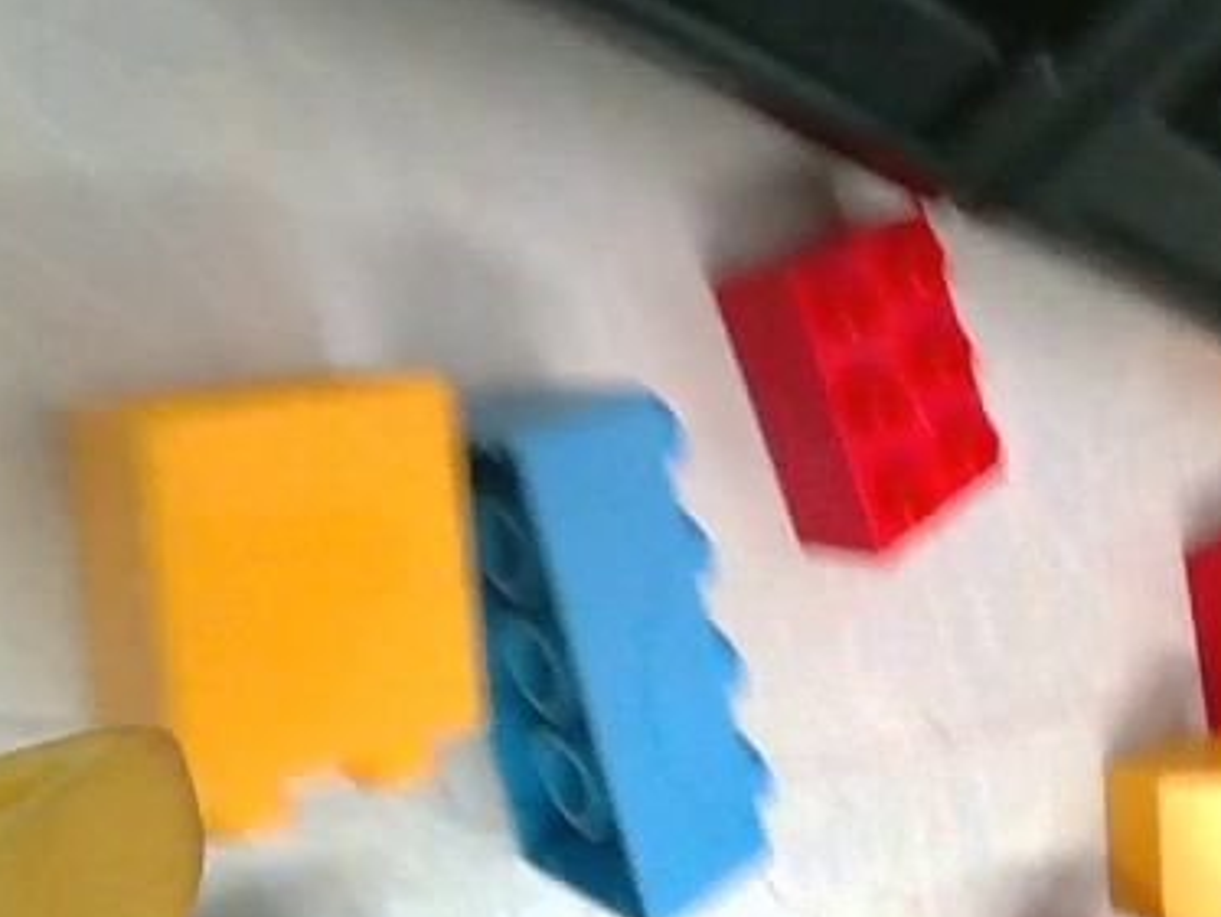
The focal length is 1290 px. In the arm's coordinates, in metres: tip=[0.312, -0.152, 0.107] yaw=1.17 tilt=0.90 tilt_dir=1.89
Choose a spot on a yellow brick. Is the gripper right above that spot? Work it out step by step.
Yellow brick: at (279, 585)
Going straight down, the gripper lands at: (423, 690)
Offset right in the image: about -0.016 m
Offset up in the image: about 0.012 m
Image right, in the arm's axes = (cos(yaw), sin(yaw)) = (cos(1.17), sin(1.17)) = (0.390, 0.921)
Image up, in the arm's axes = (-sin(yaw), cos(yaw)) = (-0.921, 0.390)
Move = offset right * image right + offset up * image up = -0.016 * (0.390, 0.921) + 0.012 * (-0.921, 0.390) = (-0.017, -0.010) m
Target = tip + move = (0.312, -0.152) + (-0.017, -0.010) = (0.295, -0.162) m
Distance to move = sqrt((-0.017)^2 + (-0.010)^2) = 0.01972 m
Lined up (within 0.02 m)? 0.01972 < 0.02, so yes
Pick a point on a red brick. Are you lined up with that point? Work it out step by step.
Red brick: at (856, 380)
Going straight down, the gripper lands at: (423, 690)
Offset right in the image: about 0.075 m
Offset up in the image: about 0.034 m
Image right, in the arm's axes = (cos(yaw), sin(yaw)) = (cos(1.17), sin(1.17)) = (0.390, 0.921)
Image up, in the arm's axes = (-sin(yaw), cos(yaw)) = (-0.921, 0.390)
Move = offset right * image right + offset up * image up = 0.075 * (0.390, 0.921) + 0.034 * (-0.921, 0.390) = (-0.002, 0.082) m
Target = tip + move = (0.312, -0.152) + (-0.002, 0.082) = (0.310, -0.070) m
Distance to move = sqrt((-0.002)^2 + 0.082^2) = 0.082 m
Lined up (within 0.02 m)? 0.082 >= 0.02, so no
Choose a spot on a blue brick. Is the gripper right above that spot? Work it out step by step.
Blue brick: at (605, 651)
Going straight down, the gripper lands at: (423, 690)
Offset right in the image: about 0.022 m
Offset up in the image: about 0.002 m
Image right, in the arm's axes = (cos(yaw), sin(yaw)) = (cos(1.17), sin(1.17)) = (0.390, 0.921)
Image up, in the arm's axes = (-sin(yaw), cos(yaw)) = (-0.921, 0.390)
Move = offset right * image right + offset up * image up = 0.022 * (0.390, 0.921) + 0.002 * (-0.921, 0.390) = (0.007, 0.021) m
Target = tip + move = (0.312, -0.152) + (0.007, 0.021) = (0.319, -0.131) m
Distance to move = sqrt(0.007^2 + 0.021^2) = 0.022 m
Lined up (within 0.02 m)? 0.022 >= 0.02, so no
